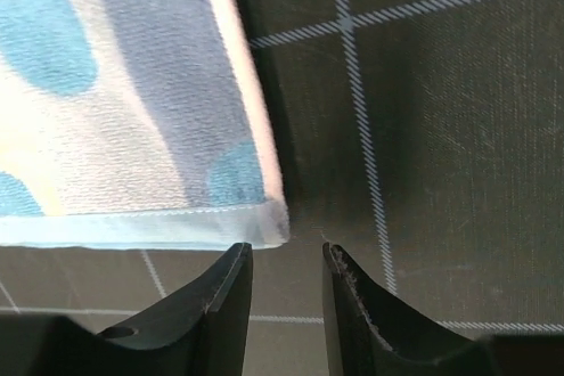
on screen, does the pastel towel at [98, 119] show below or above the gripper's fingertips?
In the picture, the pastel towel at [98, 119] is above the gripper's fingertips.

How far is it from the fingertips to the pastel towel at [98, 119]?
I estimate 3.2 inches.

